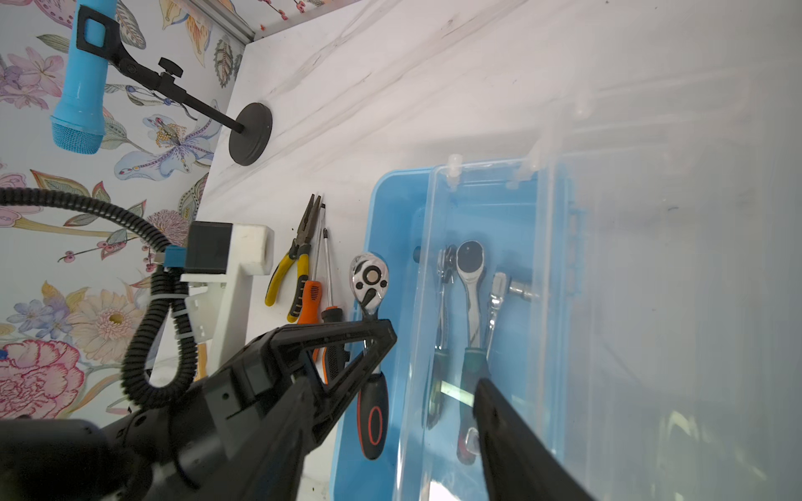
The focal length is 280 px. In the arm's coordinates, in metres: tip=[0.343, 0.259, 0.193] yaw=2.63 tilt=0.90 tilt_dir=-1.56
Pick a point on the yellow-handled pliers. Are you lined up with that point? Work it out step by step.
Yellow-handled pliers: pixel (299, 249)
Spot straight below the gripper: (498, 351)
Offset right in the image: about -0.246 m
Offset up in the image: about 0.114 m
Image right, in the arm's axes = (cos(yaw), sin(yaw)) = (cos(2.63), sin(2.63)) = (-0.872, 0.490)
Image up, in the arm's axes = (-sin(yaw), cos(yaw)) = (-0.490, -0.872)
Move = offset right * image right + offset up * image up = -0.246 * (-0.872, 0.490) + 0.114 * (-0.490, -0.872) = (0.159, -0.220) m
Target = tip + move = (0.343, 0.259) + (0.159, -0.220) = (0.502, 0.039) m
Length of the move = sqrt(0.159^2 + (-0.220)^2) = 0.271 m
Lined up (within 0.02 m)? 0.271 >= 0.02, so no
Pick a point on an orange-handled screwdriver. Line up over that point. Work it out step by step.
Orange-handled screwdriver: pixel (310, 304)
Spot straight below the gripper: (498, 351)
Offset right in the image: about -0.217 m
Offset up in the image: about 0.045 m
Image right, in the arm's axes = (cos(yaw), sin(yaw)) = (cos(2.63), sin(2.63)) = (-0.872, 0.490)
Image up, in the arm's axes = (-sin(yaw), cos(yaw)) = (-0.490, -0.872)
Move = offset right * image right + offset up * image up = -0.217 * (-0.872, 0.490) + 0.045 * (-0.490, -0.872) = (0.167, -0.146) m
Target = tip + move = (0.343, 0.259) + (0.167, -0.146) = (0.510, 0.113) m
Length of the move = sqrt(0.167^2 + (-0.146)^2) = 0.222 m
Lined up before moving (within 0.02 m)? 0.222 >= 0.02, so no
